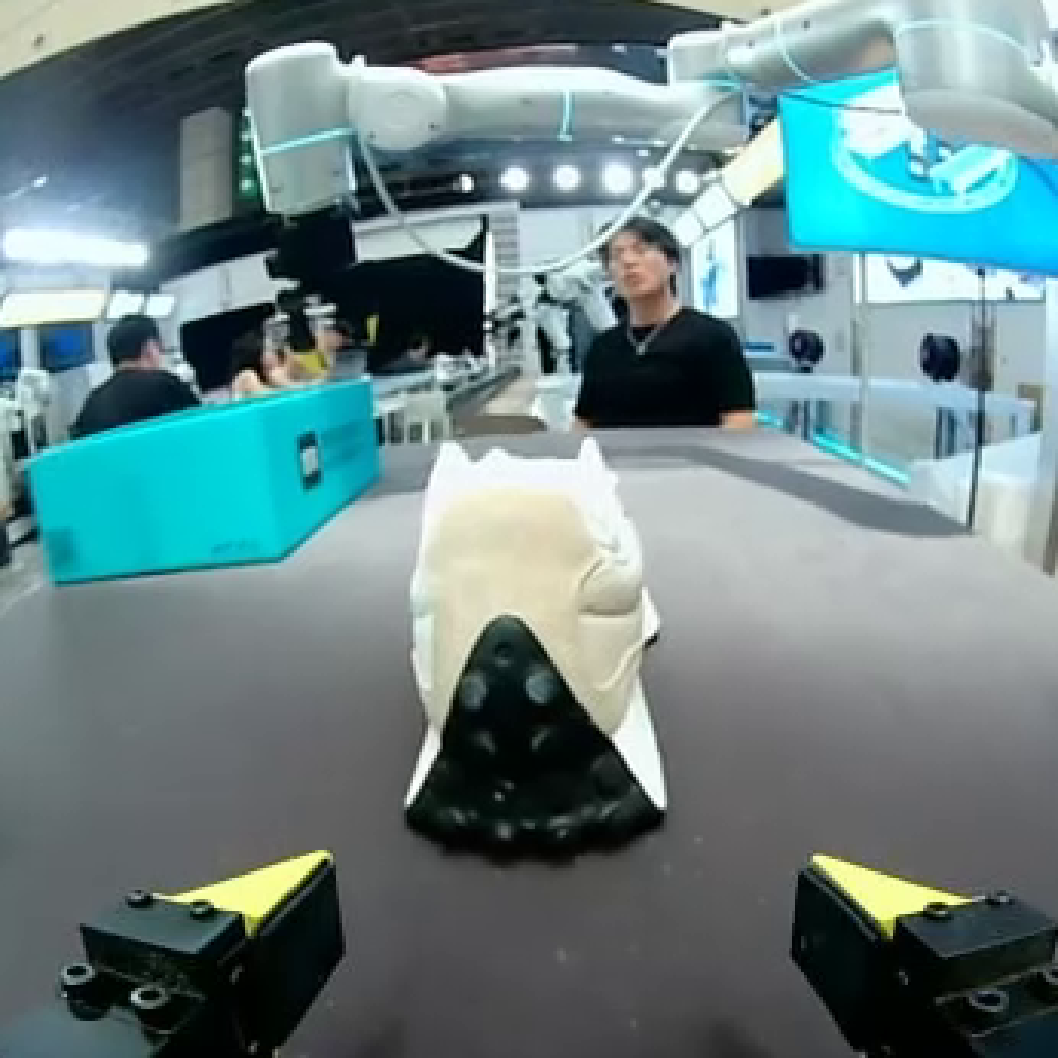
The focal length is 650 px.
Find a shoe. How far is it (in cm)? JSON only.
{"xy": [536, 622], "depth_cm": 18.6}
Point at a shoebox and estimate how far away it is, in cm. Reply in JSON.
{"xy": [209, 484], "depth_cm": 49.7}
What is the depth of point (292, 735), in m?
0.283
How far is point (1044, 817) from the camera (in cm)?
19.6
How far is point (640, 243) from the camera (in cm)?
144.0
